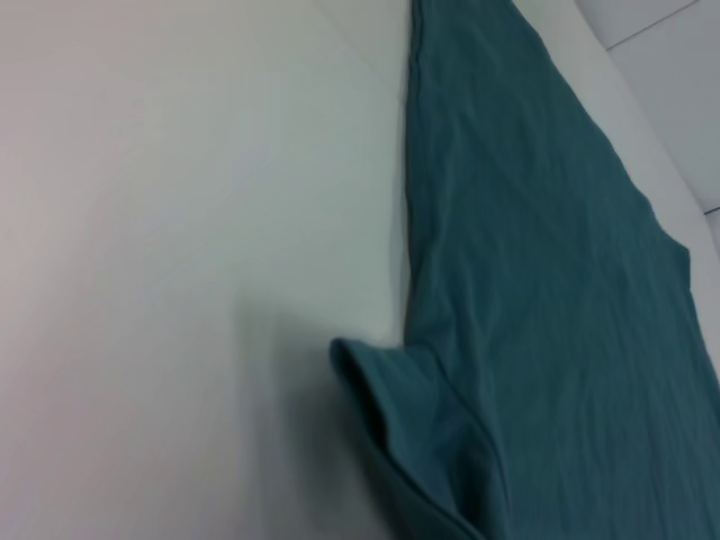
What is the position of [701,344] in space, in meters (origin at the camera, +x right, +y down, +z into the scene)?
(0.344, 0.069, 0.682)

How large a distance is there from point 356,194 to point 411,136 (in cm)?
7.4

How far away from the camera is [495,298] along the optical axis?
344 millimetres

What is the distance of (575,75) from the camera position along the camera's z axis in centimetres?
70.4

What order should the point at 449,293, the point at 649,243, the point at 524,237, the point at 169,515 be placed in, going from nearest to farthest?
the point at 169,515 → the point at 449,293 → the point at 524,237 → the point at 649,243

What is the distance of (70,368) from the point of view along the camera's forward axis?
0.152m

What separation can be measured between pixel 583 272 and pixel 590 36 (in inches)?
19.27

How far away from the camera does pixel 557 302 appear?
414 mm

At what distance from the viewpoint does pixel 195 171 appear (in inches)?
8.16

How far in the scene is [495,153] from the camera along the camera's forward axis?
0.425 m

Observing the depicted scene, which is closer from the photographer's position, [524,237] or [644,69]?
[524,237]

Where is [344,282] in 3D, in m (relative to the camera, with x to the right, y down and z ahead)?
(-0.003, 0.003, 0.249)

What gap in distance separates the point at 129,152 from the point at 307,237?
0.236ft

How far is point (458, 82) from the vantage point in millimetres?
415

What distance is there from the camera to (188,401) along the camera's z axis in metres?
0.174

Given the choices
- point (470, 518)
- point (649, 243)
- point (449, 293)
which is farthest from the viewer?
point (649, 243)

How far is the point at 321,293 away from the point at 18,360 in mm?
109

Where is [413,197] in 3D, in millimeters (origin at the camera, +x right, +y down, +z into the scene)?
(28, -36, 316)

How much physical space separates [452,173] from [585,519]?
0.182 metres

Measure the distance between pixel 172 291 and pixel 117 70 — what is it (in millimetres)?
67

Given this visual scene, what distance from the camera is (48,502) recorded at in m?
0.138

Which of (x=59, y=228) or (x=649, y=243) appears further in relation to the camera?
(x=649, y=243)

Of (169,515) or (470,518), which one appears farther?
(470,518)
